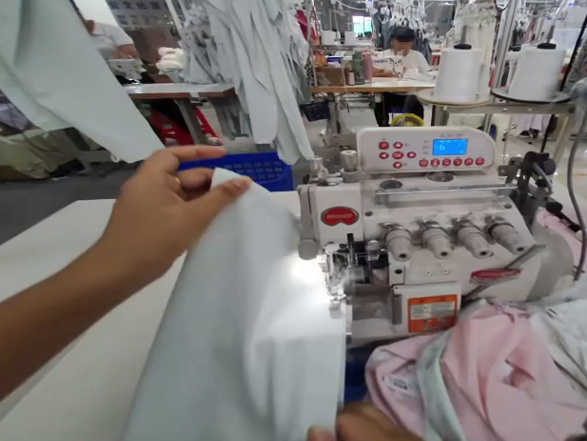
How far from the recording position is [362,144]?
0.30m

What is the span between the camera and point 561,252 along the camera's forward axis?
11.80 inches

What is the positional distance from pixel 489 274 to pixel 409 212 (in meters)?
0.14

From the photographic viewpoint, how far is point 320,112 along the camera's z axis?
7.067 feet

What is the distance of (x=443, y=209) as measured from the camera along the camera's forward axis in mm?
269

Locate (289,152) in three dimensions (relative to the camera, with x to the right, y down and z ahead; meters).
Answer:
(-0.017, -0.309, 1.086)

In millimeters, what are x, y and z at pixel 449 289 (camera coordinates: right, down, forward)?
(156, 96, 300)

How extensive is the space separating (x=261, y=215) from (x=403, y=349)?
0.23 metres

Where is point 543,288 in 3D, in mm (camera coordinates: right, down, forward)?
(304, 121, 332)

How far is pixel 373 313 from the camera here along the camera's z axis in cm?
34.4

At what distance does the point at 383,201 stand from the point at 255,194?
0.392 ft

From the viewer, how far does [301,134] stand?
103.3 centimetres

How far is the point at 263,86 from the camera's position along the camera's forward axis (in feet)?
2.91

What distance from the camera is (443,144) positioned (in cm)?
28.8

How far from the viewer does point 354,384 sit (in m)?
0.39
